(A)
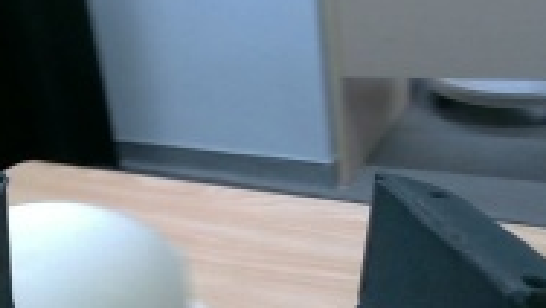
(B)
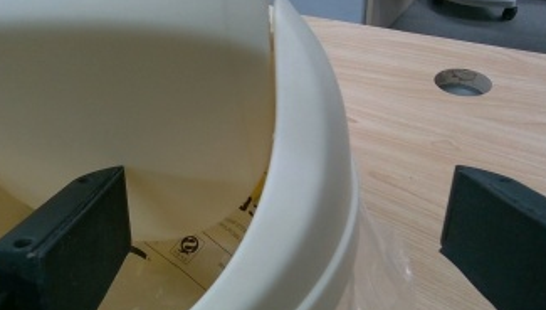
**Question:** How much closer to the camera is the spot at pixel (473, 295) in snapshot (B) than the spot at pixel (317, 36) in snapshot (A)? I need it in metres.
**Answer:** 1.44 meters

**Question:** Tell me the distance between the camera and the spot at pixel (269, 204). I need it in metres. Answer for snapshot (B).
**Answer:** 0.07 meters

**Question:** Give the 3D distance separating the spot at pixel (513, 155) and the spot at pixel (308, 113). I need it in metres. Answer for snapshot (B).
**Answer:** 0.27 meters

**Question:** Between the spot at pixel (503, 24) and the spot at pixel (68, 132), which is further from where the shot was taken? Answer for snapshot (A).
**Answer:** the spot at pixel (68, 132)

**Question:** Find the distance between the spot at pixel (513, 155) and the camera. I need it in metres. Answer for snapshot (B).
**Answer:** 0.28 meters

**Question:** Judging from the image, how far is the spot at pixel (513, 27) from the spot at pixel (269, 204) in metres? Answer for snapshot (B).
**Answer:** 1.91 meters

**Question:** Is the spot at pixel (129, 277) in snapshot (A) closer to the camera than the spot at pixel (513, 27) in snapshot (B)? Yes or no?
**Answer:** yes

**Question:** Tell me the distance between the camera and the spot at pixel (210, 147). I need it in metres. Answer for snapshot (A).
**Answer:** 1.91 meters

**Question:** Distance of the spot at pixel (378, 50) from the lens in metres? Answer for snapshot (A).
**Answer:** 1.63 meters

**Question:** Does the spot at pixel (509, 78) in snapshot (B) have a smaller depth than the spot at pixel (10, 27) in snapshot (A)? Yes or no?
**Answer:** yes

